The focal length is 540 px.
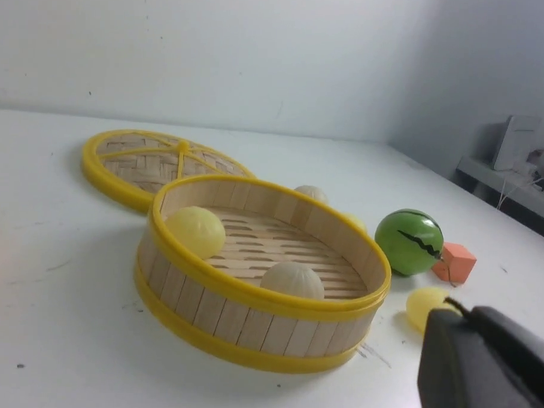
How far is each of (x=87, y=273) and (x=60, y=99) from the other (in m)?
0.392

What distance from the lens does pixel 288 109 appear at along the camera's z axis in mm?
1000

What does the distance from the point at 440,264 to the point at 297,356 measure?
314 mm

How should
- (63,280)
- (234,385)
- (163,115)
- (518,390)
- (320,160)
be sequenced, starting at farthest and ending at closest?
(320,160)
(163,115)
(63,280)
(234,385)
(518,390)

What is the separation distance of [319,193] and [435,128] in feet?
2.327

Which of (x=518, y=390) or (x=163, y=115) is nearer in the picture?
(x=518, y=390)

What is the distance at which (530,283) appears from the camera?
750mm

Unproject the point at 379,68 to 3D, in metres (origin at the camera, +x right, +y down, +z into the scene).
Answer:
(0.210, -0.266, 1.075)

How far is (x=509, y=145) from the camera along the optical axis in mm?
1470

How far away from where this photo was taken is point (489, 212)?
99.9 cm

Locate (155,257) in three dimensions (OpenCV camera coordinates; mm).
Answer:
(-91, 42, 420)

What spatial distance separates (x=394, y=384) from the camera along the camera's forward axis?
1.463 ft

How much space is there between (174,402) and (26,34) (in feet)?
1.762

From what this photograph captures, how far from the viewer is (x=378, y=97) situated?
1.121 m

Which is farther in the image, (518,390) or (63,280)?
(63,280)

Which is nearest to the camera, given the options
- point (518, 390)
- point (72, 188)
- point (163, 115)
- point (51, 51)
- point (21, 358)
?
point (518, 390)

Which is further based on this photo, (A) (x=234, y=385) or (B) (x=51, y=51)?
(B) (x=51, y=51)

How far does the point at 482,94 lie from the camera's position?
51.78 inches

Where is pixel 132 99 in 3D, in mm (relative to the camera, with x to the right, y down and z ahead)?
(-211, -158, 813)

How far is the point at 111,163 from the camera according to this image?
0.604 metres

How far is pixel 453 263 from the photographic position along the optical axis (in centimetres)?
64.5

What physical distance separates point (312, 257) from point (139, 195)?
0.629ft

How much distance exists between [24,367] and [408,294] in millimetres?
405
